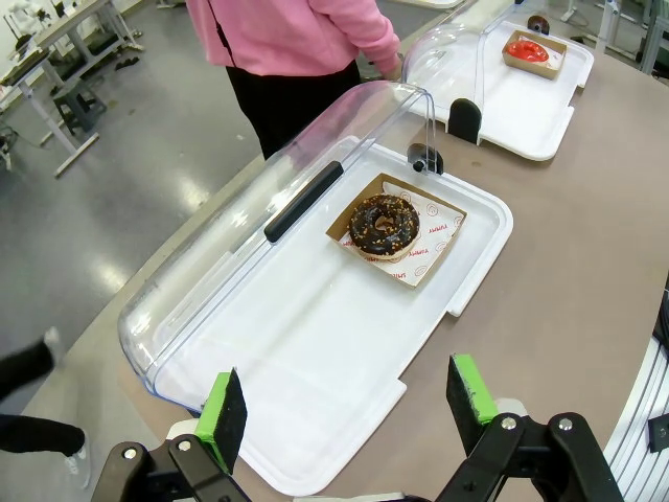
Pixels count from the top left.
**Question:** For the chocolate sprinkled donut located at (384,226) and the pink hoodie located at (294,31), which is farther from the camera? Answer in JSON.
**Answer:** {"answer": "pink hoodie"}

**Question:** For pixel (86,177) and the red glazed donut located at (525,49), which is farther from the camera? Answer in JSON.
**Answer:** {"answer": "pixel (86,177)"}

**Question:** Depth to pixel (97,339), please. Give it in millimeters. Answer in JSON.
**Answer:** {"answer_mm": 1562}

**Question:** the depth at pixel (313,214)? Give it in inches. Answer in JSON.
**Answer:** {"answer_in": 21.8}

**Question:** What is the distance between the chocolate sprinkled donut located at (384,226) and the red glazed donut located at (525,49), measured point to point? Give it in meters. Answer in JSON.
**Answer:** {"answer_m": 0.548}

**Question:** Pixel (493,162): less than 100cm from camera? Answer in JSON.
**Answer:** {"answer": true}

